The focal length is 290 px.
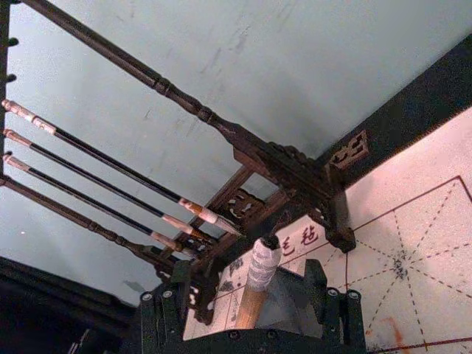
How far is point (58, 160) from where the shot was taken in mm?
301

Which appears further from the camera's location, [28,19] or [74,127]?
[74,127]

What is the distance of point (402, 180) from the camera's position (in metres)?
0.237

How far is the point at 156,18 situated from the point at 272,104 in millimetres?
160

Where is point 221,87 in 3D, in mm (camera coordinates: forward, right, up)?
(347, -15, 108)

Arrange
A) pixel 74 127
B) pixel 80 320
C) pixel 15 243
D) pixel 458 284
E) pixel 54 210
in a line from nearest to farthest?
pixel 458 284 < pixel 54 210 < pixel 74 127 < pixel 15 243 < pixel 80 320

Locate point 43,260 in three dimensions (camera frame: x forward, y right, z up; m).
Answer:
(0.833, -0.554, -0.242)

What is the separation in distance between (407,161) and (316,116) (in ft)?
0.434

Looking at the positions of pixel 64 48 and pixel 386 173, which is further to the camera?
pixel 64 48

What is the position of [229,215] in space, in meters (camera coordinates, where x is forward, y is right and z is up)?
(0.326, -0.006, -0.042)

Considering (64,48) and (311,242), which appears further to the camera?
(64,48)

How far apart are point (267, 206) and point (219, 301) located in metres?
0.198

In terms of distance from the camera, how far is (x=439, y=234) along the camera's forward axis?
0.613ft

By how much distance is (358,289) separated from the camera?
0.218 metres

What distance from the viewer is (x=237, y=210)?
316 mm

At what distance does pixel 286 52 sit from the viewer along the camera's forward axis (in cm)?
30.6

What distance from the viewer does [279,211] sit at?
39.1 cm

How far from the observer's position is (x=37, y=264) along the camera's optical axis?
86.3 centimetres

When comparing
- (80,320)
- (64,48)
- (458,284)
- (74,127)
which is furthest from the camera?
(80,320)

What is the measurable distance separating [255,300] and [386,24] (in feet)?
0.893

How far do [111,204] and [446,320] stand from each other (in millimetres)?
543

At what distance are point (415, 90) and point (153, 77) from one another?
24.8cm

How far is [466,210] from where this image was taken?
180 millimetres
